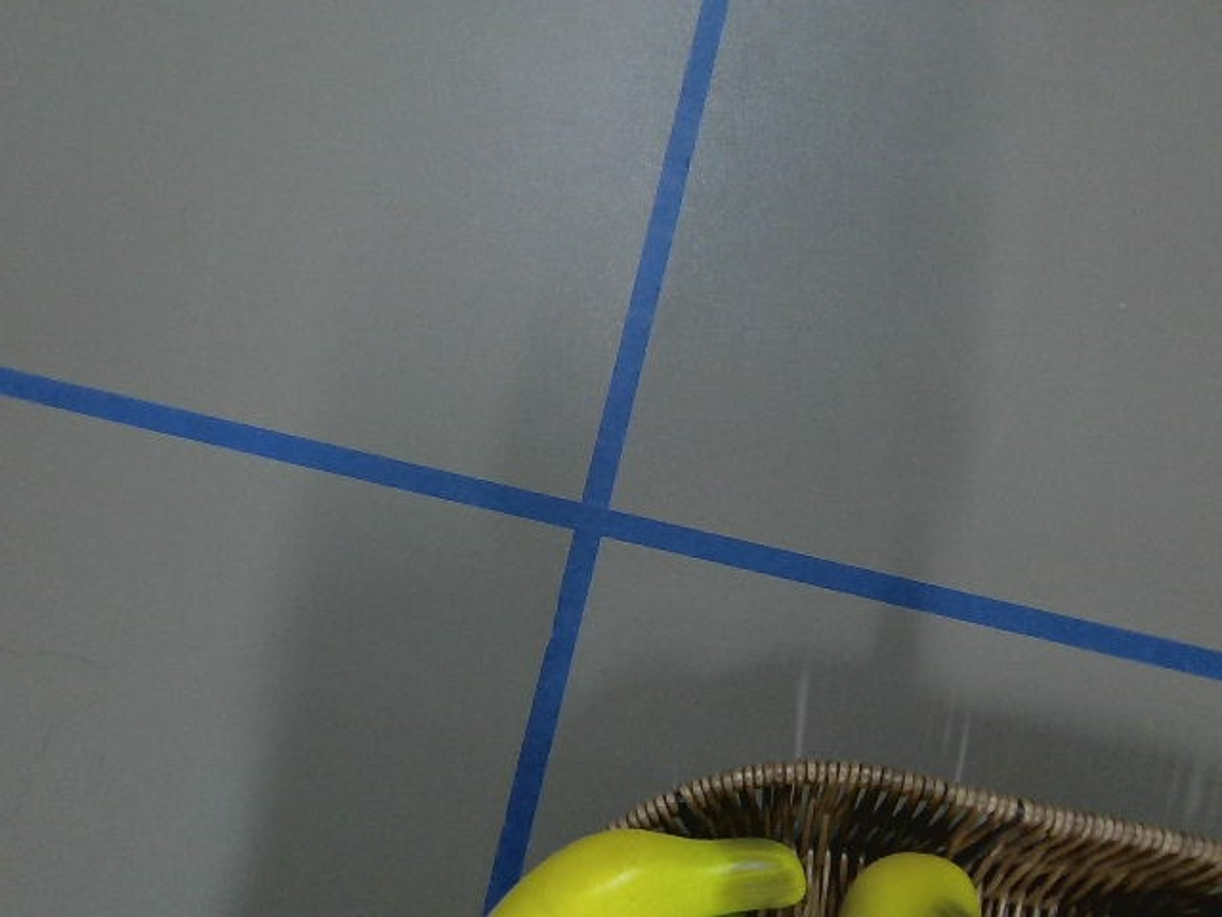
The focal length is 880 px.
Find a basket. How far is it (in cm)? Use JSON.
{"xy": [1037, 860], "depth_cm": 28.2}
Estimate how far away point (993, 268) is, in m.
0.329
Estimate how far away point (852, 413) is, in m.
0.323
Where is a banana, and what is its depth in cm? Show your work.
Location: (625, 870)
Endpoints: (529, 873), (802, 873)
Size in pixels = 802 - 529 = 273 px
Actual size ~ 7.6 cm
Distance = focal length * actual size / size in pixels = 880 * 7.6 / 273 = 24.5 cm
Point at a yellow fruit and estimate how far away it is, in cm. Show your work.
Location: (902, 883)
Endpoints: (852, 884), (972, 884)
Size in pixels = 972 - 852 = 120 px
Actual size ~ 3.5 cm
Distance = focal length * actual size / size in pixels = 880 * 3.5 / 120 = 25.7 cm
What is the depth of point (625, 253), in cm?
33.0
